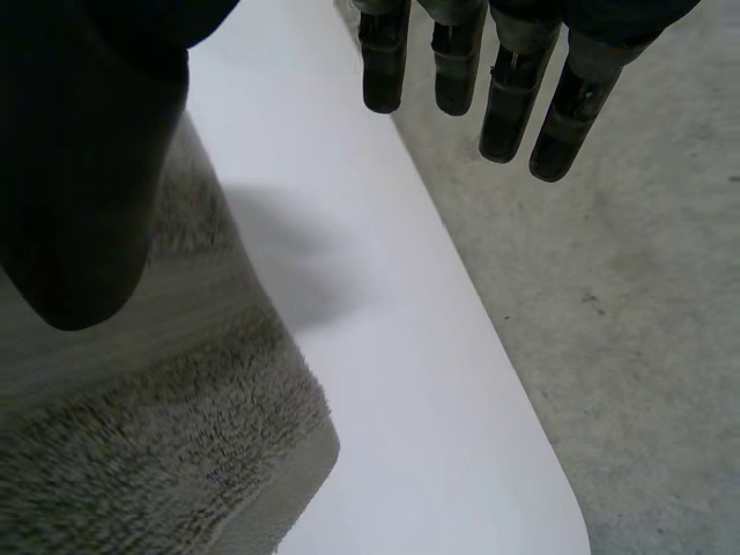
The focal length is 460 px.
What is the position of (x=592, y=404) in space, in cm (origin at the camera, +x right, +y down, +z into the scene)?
(24.4, 14.1, 48.8)

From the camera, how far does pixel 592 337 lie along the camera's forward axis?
0.480 metres

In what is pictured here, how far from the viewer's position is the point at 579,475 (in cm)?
50.3

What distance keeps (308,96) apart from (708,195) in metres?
0.375

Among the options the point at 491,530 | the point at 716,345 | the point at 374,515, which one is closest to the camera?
the point at 374,515

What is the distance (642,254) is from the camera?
450 millimetres

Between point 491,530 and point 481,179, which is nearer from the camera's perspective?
point 491,530

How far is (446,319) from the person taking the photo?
40.8 centimetres

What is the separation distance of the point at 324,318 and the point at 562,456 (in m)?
0.396

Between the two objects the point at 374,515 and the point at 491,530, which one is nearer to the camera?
the point at 374,515

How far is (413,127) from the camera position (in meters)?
0.535

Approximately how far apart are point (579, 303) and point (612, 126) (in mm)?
181

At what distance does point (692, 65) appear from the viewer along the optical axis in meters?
0.412

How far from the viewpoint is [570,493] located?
498 millimetres

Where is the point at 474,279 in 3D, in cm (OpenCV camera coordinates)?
(12.6, 0.6, 52.7)

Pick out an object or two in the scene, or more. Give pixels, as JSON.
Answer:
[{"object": "towel", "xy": [152, 452]}]

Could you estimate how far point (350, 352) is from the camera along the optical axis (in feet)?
0.851

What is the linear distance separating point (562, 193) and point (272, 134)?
322 mm
